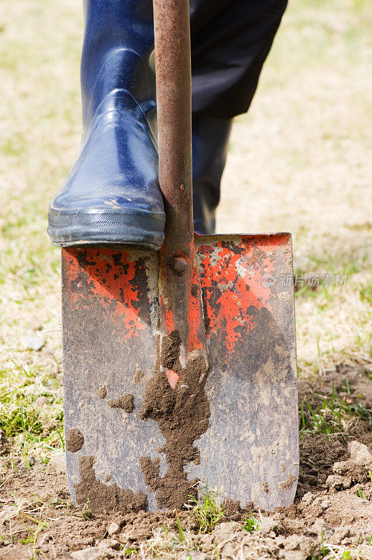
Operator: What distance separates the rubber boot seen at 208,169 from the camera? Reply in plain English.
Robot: The camera is separated from the rubber boot seen at 208,169 by 106.4 cm.
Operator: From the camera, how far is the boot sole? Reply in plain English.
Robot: The boot sole lies at roughly 69.5 cm from the camera.
